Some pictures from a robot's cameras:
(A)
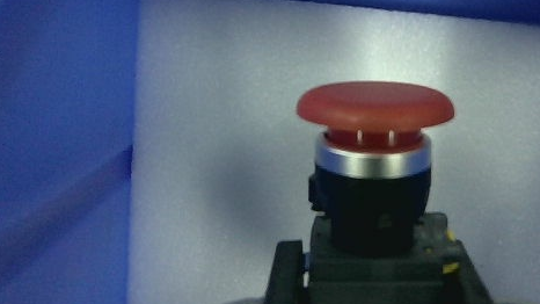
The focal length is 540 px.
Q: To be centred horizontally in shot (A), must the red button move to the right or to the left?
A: left
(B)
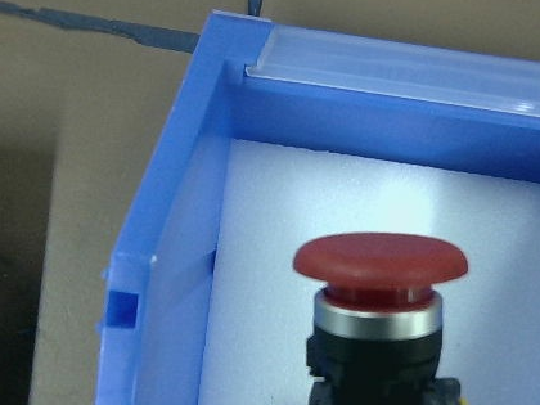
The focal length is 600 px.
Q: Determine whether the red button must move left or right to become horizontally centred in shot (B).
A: left
